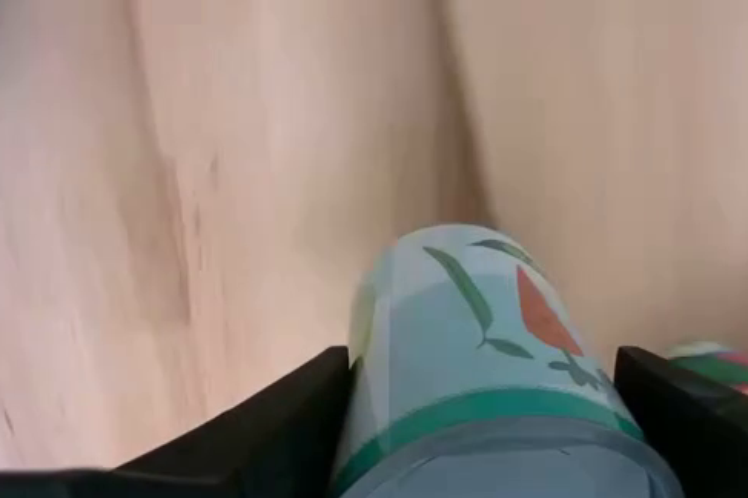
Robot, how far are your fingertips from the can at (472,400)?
Around 1 inch.

